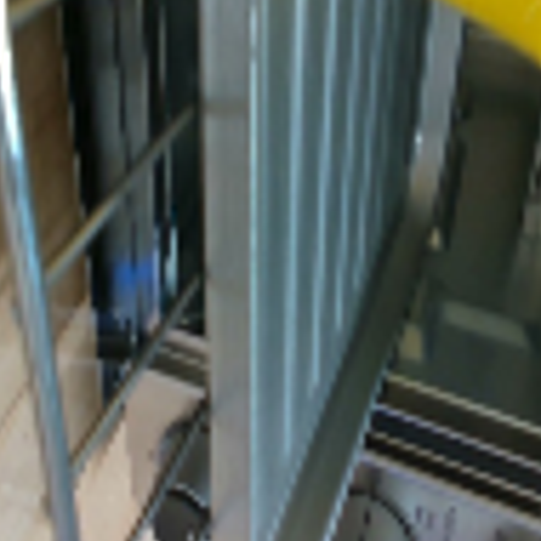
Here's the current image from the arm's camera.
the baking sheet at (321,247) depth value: 19.1 cm.
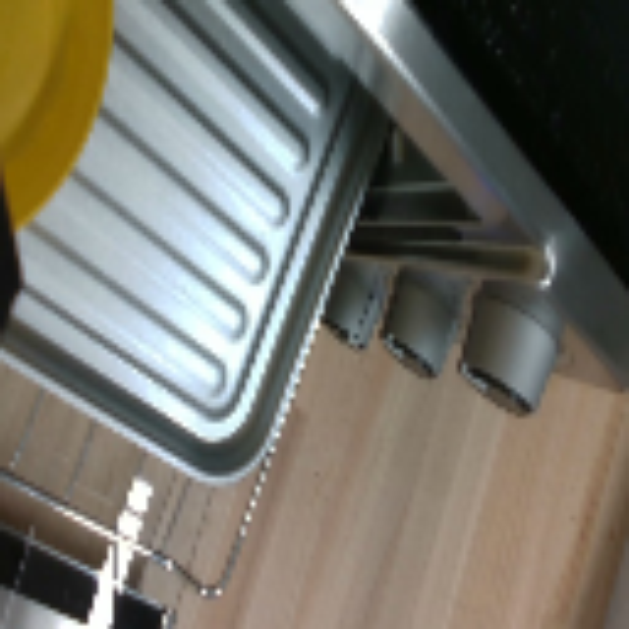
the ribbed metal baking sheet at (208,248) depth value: 26.2 cm.
